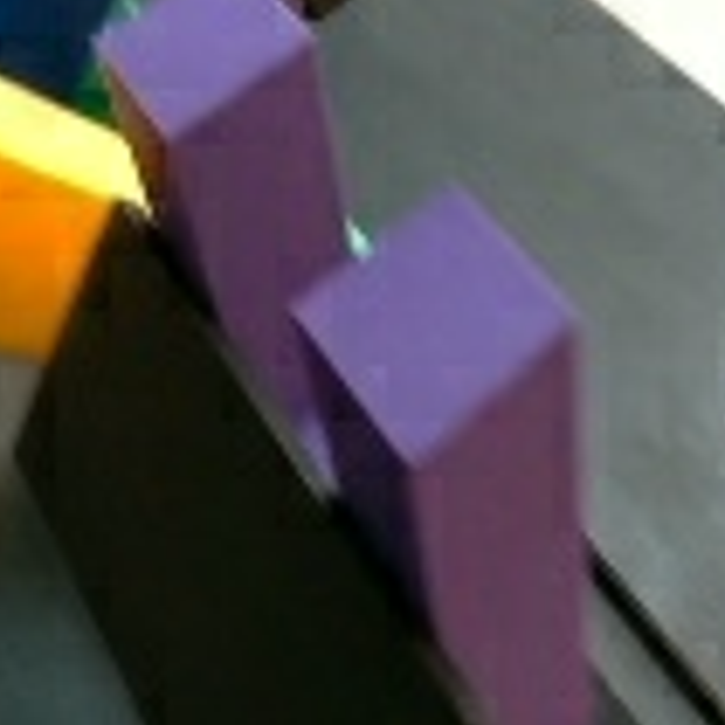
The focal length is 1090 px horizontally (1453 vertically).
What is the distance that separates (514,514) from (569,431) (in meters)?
0.013

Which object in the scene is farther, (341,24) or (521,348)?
(341,24)

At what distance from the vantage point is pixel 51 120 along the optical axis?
278mm

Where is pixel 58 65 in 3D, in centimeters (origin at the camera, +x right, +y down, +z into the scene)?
(-9.1, -6.7, 33.8)

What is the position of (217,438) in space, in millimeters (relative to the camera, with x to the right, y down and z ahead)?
(-25, 10, 198)

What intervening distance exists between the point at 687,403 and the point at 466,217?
29.6cm

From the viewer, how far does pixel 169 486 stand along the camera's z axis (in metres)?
0.205

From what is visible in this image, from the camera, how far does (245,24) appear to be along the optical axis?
7.79 inches

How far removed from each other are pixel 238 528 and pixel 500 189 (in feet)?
1.129

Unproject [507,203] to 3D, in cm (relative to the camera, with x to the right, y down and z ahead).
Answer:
(6.9, -5.6, 50.9)

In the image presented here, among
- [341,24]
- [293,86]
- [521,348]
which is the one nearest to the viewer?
[521,348]

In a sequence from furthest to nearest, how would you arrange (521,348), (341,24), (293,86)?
(341,24) → (293,86) → (521,348)

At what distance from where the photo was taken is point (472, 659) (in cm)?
17.6

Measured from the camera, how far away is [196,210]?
19.6 cm

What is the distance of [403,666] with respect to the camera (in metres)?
0.164

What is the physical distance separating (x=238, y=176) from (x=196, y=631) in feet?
0.201

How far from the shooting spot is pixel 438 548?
156 mm

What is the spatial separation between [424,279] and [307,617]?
0.048m

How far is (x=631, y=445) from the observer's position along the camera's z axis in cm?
42.5

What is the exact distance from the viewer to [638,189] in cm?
50.3

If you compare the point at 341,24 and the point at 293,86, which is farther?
the point at 341,24

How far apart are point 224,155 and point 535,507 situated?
0.072m
